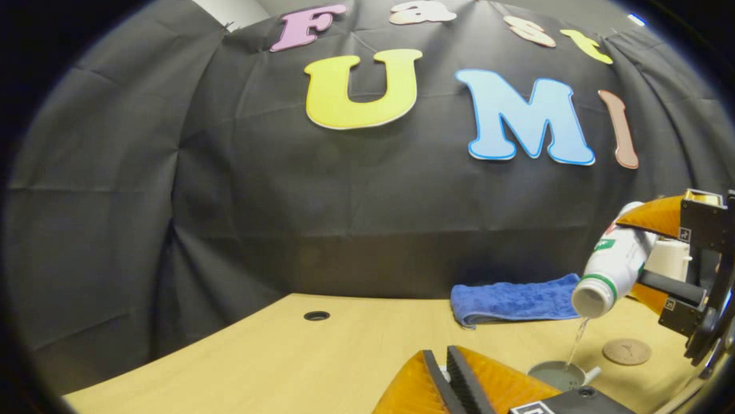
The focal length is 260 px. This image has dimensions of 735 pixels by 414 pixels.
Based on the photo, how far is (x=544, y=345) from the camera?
298 mm

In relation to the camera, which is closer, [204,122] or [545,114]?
[545,114]

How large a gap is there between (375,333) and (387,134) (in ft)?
1.852

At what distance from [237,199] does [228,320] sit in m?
0.501

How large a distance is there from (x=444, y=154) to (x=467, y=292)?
426 millimetres

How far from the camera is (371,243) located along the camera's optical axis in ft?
2.246

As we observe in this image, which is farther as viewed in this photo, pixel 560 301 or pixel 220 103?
pixel 220 103

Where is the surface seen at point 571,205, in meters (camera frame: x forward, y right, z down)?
(0.577, 0.605, -0.032)

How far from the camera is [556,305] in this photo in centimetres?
43.2

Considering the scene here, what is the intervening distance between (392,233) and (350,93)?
491mm

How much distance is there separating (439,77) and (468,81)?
0.287ft

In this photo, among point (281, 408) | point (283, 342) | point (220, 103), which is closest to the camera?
point (281, 408)

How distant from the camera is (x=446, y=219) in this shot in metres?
0.651

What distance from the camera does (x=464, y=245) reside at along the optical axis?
64.4cm

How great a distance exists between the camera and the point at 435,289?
0.659m

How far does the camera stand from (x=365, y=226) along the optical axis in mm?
686

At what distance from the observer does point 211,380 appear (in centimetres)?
22.7

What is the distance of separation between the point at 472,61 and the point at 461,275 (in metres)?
0.764

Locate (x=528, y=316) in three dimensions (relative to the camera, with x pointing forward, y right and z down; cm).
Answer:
(42.5, 35.7, 26.1)

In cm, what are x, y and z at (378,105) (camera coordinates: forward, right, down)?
(68.1, 2.8, -33.6)

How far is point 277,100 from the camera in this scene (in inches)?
28.74

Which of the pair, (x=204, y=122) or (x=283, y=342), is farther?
(x=204, y=122)

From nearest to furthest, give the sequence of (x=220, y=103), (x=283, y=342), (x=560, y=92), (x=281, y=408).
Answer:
(x=281, y=408)
(x=283, y=342)
(x=560, y=92)
(x=220, y=103)
